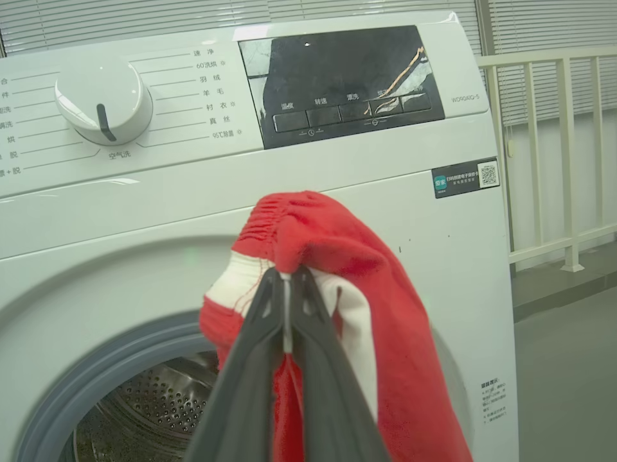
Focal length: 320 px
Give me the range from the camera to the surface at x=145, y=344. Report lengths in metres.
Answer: 0.22m
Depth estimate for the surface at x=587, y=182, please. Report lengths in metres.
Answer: 1.48m
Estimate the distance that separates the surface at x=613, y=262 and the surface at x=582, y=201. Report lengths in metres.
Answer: 0.30m
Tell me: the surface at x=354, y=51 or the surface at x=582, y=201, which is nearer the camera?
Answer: the surface at x=354, y=51
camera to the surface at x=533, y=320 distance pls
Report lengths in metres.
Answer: 1.26m
